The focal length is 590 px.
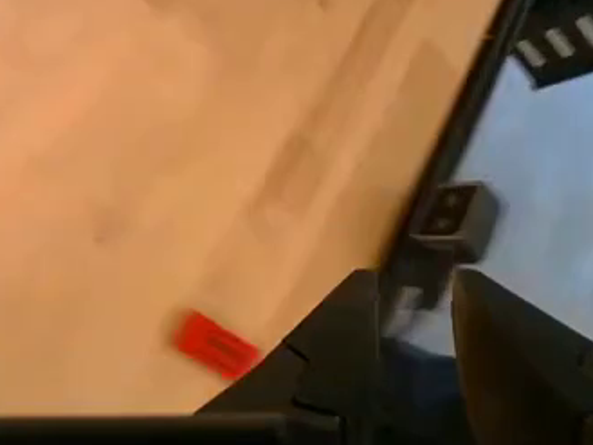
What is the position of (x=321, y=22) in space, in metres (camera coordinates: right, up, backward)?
(0.017, 0.128, -0.369)

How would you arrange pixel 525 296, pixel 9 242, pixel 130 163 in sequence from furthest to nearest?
pixel 525 296 > pixel 130 163 > pixel 9 242

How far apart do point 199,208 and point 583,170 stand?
1.935 m

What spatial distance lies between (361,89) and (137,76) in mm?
147

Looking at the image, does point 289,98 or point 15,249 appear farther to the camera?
point 289,98

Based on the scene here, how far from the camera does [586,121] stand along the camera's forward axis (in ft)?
6.463

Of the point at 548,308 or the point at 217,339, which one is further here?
the point at 548,308

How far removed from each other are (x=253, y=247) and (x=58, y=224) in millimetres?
100

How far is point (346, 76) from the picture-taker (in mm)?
376

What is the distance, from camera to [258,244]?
332 millimetres

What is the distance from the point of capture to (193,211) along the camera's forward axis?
0.313m

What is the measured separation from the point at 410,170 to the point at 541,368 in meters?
0.341

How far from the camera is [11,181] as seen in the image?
270mm

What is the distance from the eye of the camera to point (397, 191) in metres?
0.392

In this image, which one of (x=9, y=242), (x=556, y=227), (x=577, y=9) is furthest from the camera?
(x=556, y=227)

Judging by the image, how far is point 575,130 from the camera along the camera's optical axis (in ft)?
6.325

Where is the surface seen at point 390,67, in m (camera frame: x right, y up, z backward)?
(0.065, 0.108, -0.397)

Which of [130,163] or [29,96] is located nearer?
[29,96]

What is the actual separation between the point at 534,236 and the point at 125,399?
1669mm

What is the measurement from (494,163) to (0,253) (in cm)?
158.9

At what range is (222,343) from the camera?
31.0 cm

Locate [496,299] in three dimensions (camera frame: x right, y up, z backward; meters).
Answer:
(0.031, -0.012, -0.088)

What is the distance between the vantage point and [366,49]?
0.387 m
